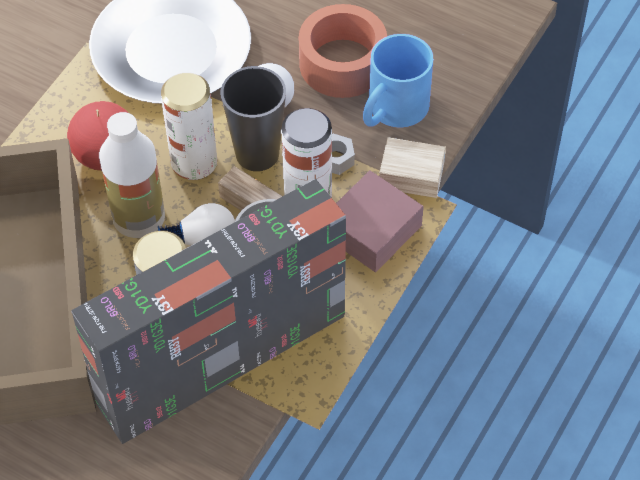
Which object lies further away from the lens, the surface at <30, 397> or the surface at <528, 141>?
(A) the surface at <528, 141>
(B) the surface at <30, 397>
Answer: A
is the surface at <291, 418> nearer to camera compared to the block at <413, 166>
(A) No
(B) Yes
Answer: A
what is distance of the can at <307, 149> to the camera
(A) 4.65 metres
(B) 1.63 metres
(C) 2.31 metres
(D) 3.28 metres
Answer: B
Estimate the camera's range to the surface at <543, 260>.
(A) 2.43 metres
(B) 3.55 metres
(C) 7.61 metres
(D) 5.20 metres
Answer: A
